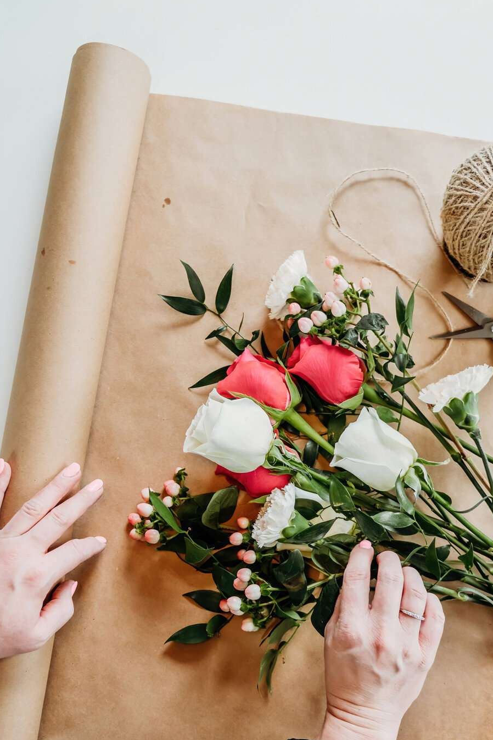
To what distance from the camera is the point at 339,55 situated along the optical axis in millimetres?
861

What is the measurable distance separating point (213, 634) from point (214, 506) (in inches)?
6.8

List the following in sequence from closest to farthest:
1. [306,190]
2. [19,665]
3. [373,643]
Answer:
[373,643] < [19,665] < [306,190]

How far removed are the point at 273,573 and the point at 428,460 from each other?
0.86 ft

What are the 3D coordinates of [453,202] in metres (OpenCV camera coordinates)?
(0.24, -0.19, 0.71)

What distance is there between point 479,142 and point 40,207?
0.60 m

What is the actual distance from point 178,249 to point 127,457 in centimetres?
28

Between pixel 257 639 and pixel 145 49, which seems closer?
pixel 257 639

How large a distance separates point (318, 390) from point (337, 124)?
1.26 feet

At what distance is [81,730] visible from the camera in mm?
722

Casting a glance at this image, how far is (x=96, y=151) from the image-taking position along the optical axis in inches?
30.9

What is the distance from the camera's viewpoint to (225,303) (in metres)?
0.78

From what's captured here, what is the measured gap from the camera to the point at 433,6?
85 centimetres

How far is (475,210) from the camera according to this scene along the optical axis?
679 mm

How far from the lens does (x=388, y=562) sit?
0.61m

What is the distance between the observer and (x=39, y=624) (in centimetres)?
69

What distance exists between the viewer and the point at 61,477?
727 mm

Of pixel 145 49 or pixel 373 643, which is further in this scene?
pixel 145 49

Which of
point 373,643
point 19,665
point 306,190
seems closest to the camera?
point 373,643

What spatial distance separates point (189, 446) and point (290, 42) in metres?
0.60

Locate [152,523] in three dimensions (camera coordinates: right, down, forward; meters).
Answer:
(-0.11, 0.18, 0.72)

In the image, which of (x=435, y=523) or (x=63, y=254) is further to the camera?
(x=63, y=254)

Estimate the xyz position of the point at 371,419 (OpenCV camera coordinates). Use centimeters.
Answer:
(12, 5, 58)
